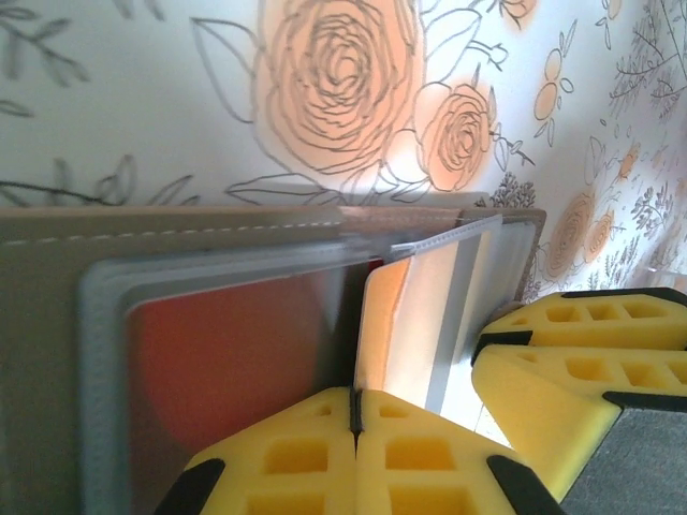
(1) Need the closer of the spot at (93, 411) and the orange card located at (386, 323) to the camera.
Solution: the spot at (93, 411)
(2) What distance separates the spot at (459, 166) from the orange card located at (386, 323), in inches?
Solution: around 2 in
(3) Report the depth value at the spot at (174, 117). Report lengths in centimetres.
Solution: around 6 cm
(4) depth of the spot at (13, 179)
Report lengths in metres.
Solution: around 0.05 m
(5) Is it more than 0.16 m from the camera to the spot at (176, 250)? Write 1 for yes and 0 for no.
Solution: 0
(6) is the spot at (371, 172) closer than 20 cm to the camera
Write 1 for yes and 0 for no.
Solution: 1
